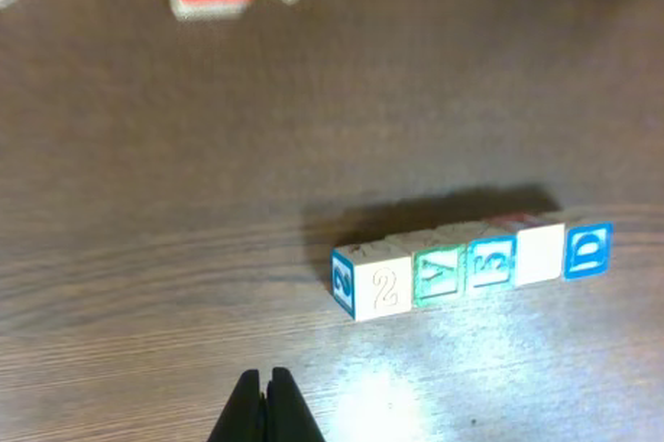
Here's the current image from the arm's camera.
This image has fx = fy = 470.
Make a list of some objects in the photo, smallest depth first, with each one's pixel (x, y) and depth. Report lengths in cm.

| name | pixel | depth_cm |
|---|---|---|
| wooden alphabet block | [371, 280] | 22.4 |
| wooden alphabet block | [540, 240] | 24.2 |
| wooden alphabet block | [588, 246] | 25.1 |

